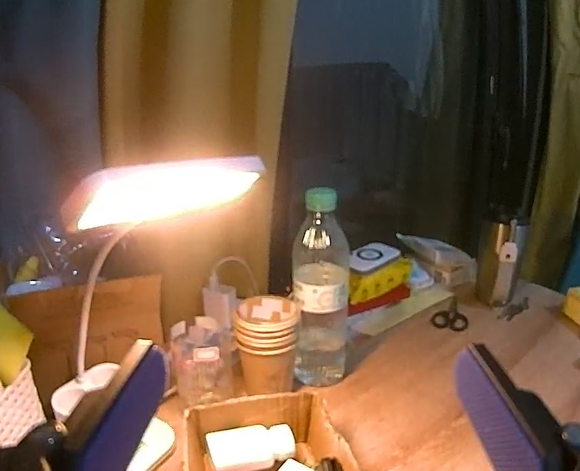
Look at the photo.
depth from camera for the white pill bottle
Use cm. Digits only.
32.9
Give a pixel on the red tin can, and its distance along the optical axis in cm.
No red tin can in view
